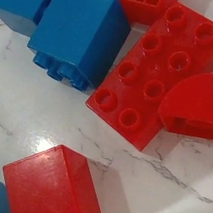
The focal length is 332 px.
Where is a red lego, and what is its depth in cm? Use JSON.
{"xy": [51, 198], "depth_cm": 14.0}
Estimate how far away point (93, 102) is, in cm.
15.4
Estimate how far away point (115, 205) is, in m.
0.161
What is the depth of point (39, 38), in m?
0.161
